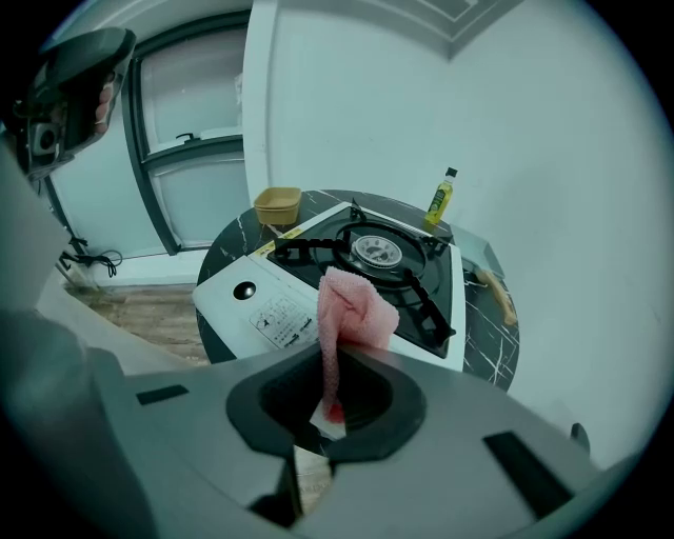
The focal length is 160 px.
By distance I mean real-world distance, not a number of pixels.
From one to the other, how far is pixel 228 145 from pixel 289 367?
125.6cm

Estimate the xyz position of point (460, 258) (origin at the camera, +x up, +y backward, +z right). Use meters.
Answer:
(0.011, -0.233, 0.218)

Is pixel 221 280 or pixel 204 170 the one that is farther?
pixel 204 170

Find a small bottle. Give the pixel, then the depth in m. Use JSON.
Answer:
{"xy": [439, 197], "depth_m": 0.482}

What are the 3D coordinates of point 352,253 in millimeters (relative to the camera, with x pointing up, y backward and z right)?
(16, -212, 24)

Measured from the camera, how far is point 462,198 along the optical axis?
0.65 m

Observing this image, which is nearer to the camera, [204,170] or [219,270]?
[219,270]

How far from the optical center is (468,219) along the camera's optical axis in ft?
2.10

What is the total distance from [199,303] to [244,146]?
81.6cm

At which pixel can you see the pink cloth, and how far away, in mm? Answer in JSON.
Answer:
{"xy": [354, 311], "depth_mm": 102}

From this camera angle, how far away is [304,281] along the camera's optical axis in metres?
0.16

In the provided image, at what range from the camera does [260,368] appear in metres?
0.06

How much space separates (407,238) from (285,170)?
31.10 inches

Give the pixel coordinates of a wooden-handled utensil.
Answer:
(495,290)

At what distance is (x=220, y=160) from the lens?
0.83m

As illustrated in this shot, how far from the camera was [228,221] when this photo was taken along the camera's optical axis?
114.9 centimetres

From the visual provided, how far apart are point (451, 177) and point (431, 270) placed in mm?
466

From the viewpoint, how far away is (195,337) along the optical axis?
768 millimetres

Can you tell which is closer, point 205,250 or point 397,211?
point 397,211

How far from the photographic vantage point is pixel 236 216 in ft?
3.72
